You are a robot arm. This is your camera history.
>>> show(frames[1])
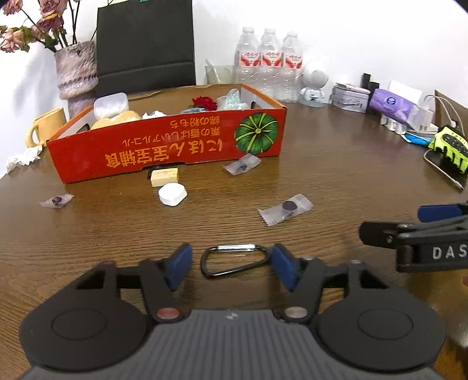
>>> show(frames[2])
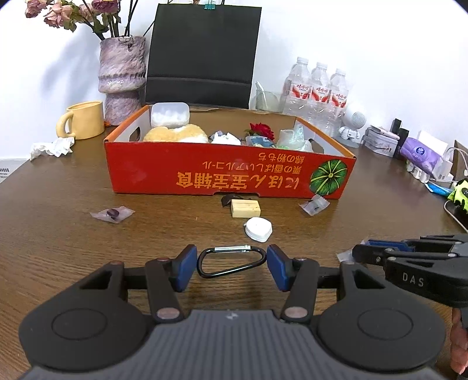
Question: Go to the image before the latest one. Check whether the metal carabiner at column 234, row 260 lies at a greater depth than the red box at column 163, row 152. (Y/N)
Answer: N

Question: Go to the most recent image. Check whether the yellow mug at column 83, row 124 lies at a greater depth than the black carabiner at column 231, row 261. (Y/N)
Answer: Y

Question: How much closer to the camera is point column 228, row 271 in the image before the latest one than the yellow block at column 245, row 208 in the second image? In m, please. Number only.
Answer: 0.087

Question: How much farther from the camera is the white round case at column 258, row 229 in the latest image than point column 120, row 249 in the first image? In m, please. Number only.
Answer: 0.048

